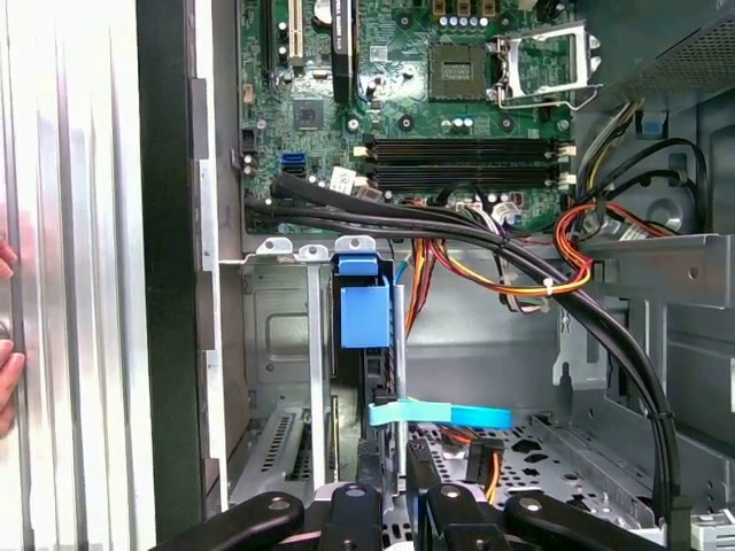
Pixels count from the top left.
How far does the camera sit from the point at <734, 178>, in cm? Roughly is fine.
32cm
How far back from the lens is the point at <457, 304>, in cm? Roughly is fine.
36cm
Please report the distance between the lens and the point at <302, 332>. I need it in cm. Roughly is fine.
35cm
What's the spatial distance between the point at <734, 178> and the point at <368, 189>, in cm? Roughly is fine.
27cm
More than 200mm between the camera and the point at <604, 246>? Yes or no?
Yes
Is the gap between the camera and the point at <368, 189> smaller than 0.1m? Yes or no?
No
